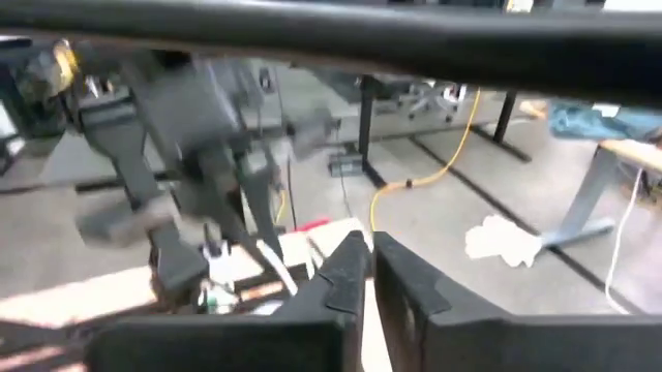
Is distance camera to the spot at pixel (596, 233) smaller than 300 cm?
Yes

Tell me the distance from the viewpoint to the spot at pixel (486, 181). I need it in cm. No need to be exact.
Approximately 252 cm

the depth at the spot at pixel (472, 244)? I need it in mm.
Approximately 1929 mm

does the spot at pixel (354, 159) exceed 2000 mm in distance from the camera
Yes

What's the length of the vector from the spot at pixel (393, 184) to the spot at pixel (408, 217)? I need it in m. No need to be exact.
Approximately 0.39 m

